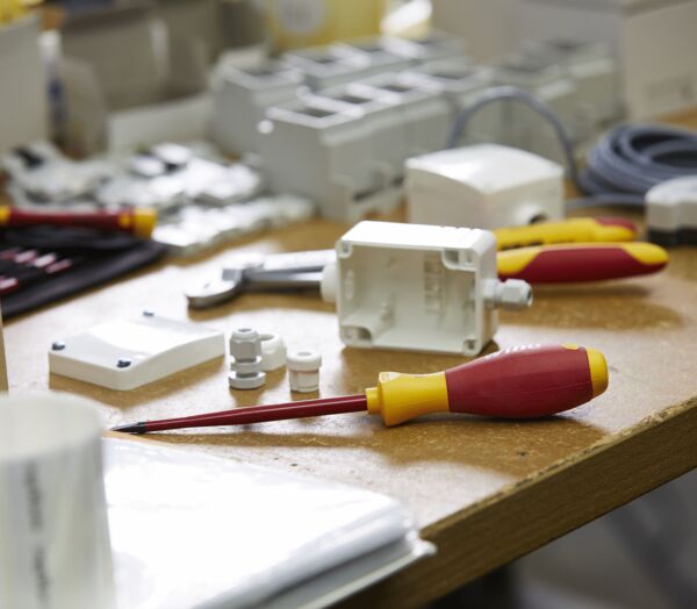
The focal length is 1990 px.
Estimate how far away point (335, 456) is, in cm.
84.9
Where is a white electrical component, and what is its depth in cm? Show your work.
Pixel: (419, 287)
Edges: (327, 282), (531, 299)
Size in the image = √((531 − 327)² + (299 − 282)²) = 205 px
Physical size ≈ 9.8 cm
Depth = focal length × physical size ÷ size in the image = 1990 × 9.8 ÷ 205 = 95.1 cm
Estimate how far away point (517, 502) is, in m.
0.818
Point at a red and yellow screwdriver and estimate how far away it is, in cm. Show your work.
Pixel: (444, 391)
Edges: (113, 429), (604, 373)
Size in the image = √((604 − 113)² + (429 − 373)²) = 494 px
Physical size ≈ 21.5 cm
Depth = focal length × physical size ÷ size in the image = 1990 × 21.5 ÷ 494 = 86.6 cm
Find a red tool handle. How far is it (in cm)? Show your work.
Pixel: (581, 262)
Edges: (498, 266), (667, 258)
Size in the image = √((667 − 498)² + (266 − 258)²) = 169 px
Physical size ≈ 8.6 cm
Depth = focal length × physical size ÷ size in the image = 1990 × 8.6 ÷ 169 = 101.3 cm
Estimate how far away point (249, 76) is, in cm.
129.0
